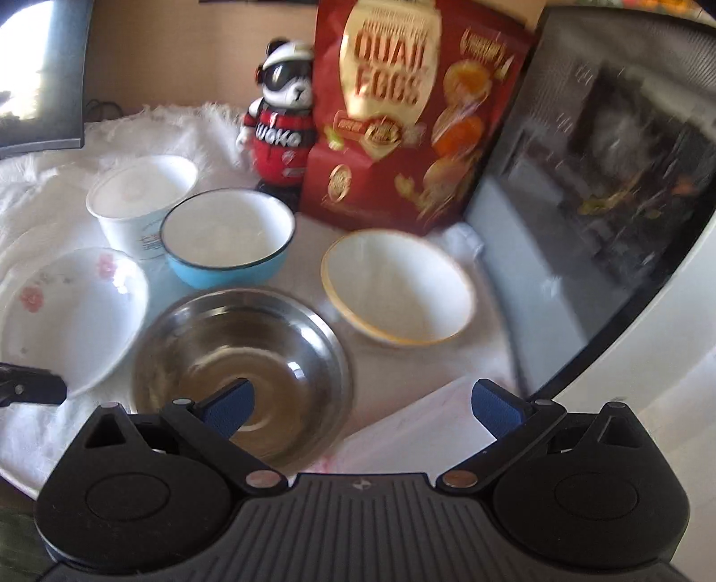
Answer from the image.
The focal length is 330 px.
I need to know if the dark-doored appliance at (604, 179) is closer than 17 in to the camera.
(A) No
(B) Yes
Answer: B
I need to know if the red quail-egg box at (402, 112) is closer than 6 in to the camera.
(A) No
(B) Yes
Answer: A
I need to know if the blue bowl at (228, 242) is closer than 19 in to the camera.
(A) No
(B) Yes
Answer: B
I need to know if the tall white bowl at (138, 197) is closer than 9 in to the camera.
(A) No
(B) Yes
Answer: A
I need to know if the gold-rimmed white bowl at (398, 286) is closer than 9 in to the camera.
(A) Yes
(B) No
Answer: B
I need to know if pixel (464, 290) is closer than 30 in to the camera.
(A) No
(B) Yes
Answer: B
